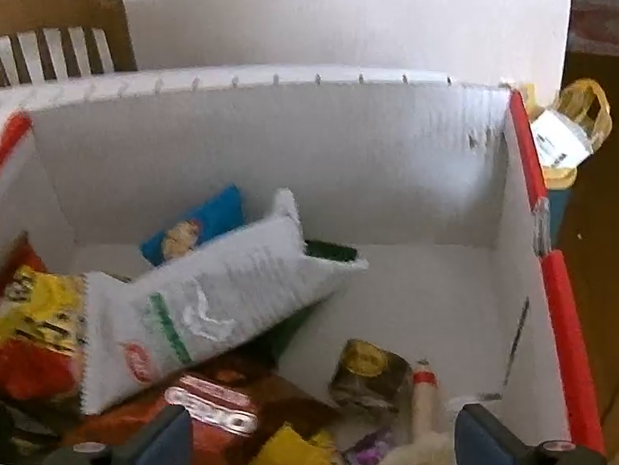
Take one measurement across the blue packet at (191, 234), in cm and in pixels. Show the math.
True span ≈ 6.2 cm
Endpoints: (149, 262), (241, 201)
Span in the image = √((241 - 149)² + (262 - 201)²) = 110 px
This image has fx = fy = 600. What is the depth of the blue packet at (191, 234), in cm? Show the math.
Depth = focal length · true span / span in the image = 600 · 6.2 / 110 = 33.8 cm
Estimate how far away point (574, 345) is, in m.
0.172
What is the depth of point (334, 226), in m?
0.351
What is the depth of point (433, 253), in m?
0.348
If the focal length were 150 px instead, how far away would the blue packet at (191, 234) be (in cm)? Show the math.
Depth = focal length · true span / span in the image = 150 · 6.2 / 110 = 8.5 cm
